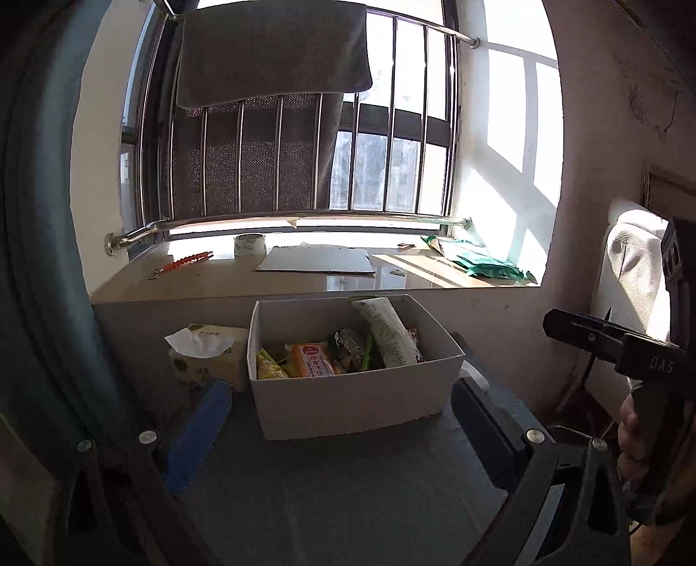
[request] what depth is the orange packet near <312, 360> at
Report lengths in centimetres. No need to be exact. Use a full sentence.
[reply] The camera's distance to the orange packet near <312, 360> comes out to 42 centimetres.
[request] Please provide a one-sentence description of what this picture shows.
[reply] The picture shows a robotic gripper's view of a covered table beneath a barred window, with various items on the table and the windowsill and another hand-held device at the right.
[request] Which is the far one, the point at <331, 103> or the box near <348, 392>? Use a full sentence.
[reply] Between the point at <331, 103> and the box near <348, 392>, the one lying at greater depth is the point at <331, 103>.
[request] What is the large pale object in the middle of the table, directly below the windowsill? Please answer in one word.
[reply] Box
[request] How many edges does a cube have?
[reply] Twelve edges
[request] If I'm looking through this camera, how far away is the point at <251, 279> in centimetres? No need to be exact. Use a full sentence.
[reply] The point at <251, 279> has a depth from the camera of 55 centimetres.
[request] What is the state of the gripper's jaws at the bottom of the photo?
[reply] Open and apart
